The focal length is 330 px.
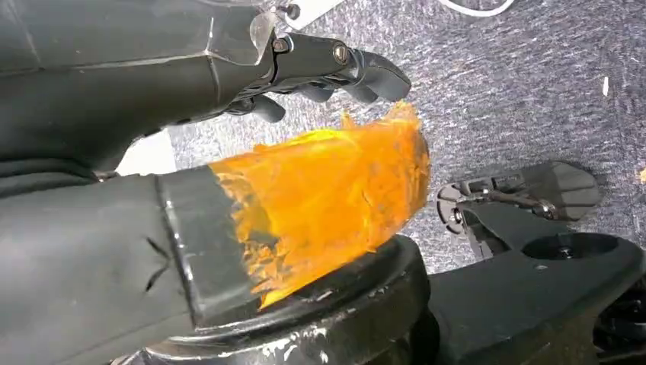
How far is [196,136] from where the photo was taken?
1019mm

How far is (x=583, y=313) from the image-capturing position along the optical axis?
126 mm

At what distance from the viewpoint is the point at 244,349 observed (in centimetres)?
8.8

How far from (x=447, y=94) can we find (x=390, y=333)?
511 millimetres

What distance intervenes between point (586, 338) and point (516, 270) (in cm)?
4.8

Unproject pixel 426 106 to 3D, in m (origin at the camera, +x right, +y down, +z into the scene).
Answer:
(0.169, -0.133, 0.560)

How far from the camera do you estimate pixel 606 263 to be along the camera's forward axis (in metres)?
0.156

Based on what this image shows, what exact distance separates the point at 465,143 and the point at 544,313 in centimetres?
44.7

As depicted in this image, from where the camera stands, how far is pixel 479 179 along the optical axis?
1.699 feet

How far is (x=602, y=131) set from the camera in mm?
423

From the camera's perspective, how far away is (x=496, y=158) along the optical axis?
0.508m

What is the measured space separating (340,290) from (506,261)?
0.436ft

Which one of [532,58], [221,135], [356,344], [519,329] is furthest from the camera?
[221,135]

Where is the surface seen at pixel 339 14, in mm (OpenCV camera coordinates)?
(21, -329, 627)

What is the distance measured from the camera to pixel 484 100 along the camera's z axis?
0.503 meters

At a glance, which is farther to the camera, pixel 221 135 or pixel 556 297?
pixel 221 135

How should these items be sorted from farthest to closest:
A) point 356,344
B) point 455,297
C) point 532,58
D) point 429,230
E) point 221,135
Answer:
point 221,135 > point 429,230 > point 532,58 > point 455,297 > point 356,344

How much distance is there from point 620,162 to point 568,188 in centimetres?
6.5

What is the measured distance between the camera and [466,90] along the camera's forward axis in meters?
0.517

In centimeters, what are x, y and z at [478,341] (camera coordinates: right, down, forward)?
(5.4, 5.7, 11.6)

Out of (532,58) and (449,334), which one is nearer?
(449,334)

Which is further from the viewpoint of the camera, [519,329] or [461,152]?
[461,152]

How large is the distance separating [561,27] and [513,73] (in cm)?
7.5
